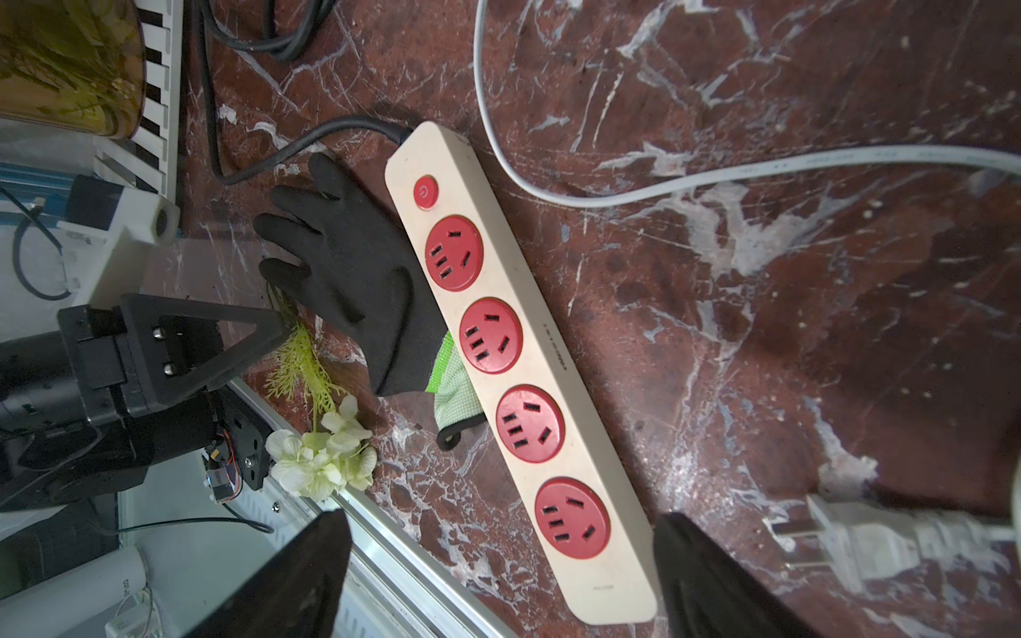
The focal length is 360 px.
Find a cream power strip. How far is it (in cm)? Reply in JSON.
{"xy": [590, 521], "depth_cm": 16.4}
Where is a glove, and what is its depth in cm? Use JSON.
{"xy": [359, 282], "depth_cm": 25.1}
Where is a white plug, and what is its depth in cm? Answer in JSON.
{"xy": [873, 541], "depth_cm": 12.9}
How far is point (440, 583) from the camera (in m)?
0.261
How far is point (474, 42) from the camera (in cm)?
19.3
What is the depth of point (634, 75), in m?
0.164
